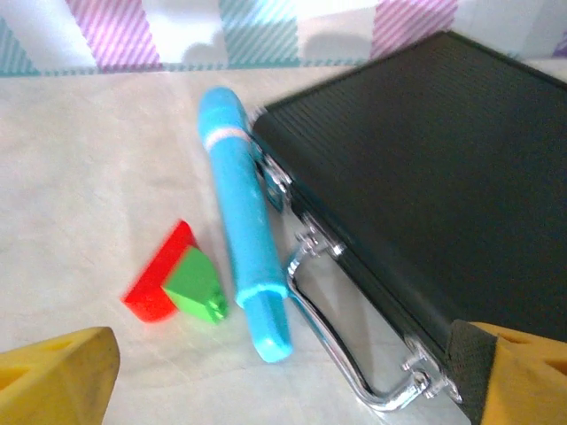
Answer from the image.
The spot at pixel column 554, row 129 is 0.066 m above the work surface.
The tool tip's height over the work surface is 0.119 m.
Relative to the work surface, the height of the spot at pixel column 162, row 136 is 0.000 m.
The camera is 0.214 m above the work surface.
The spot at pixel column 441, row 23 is 0.025 m above the work surface.
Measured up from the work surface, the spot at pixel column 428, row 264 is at 0.065 m.
